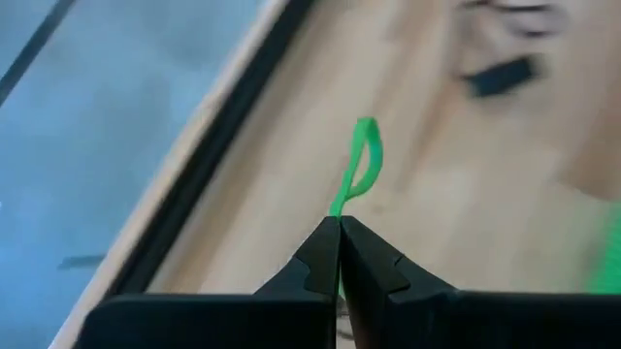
Q: How far away does the wooden tabletop at <466, 194> sit from the point where this was shot?
A: 9.4 inches
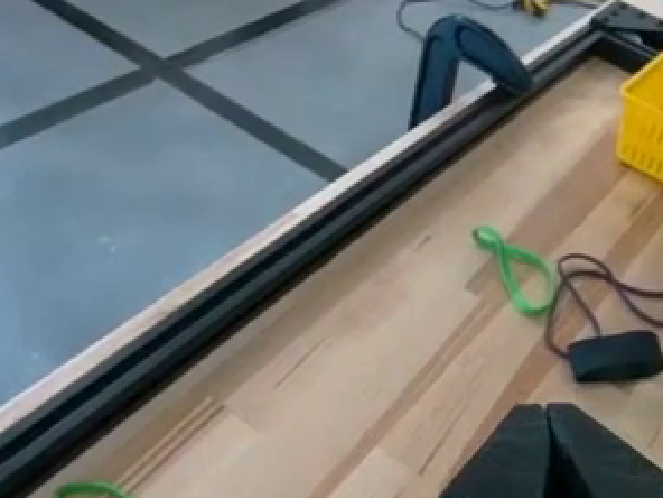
Q: How far away does pixel <187, 48> sit from the point where this was shot?
A: 91.0 inches
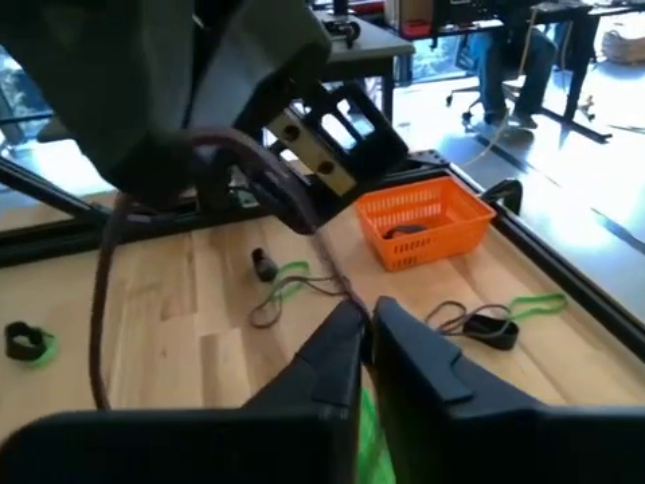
Q: How far away does pixel <28, 223> sit from the point where this was shot?
A: 26.2 inches
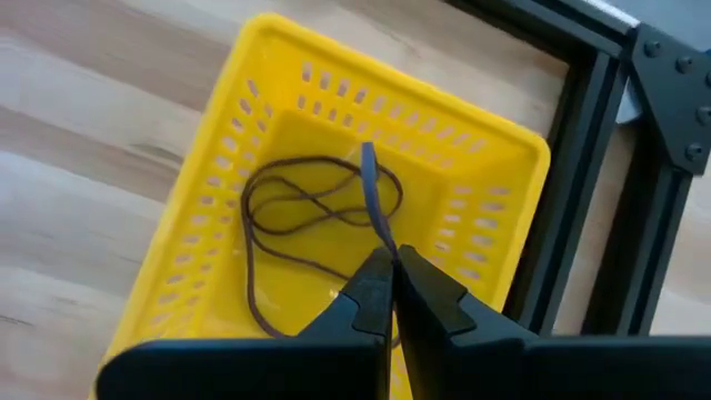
Q: How far away does pixel <251, 115> sit from the point where this was shot?
A: 5.3 inches
